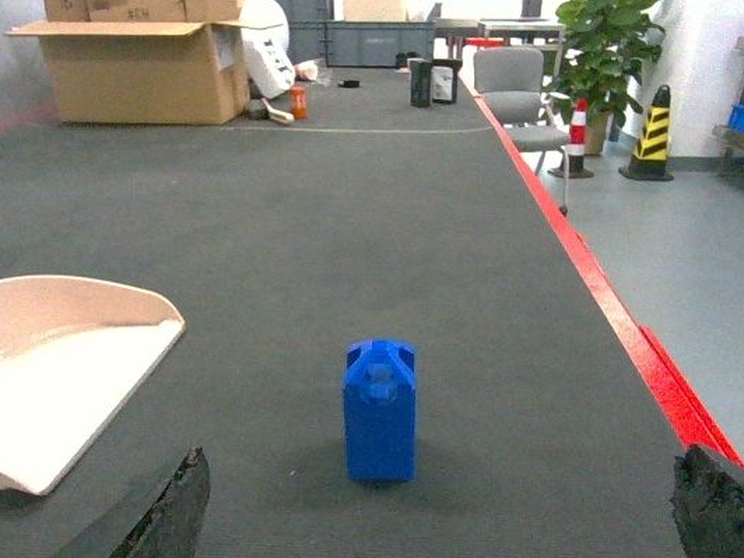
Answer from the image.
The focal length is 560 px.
[request] Is the red strip at (688, 416) less than 30 cm from the gripper's fingertips?
[reply] No
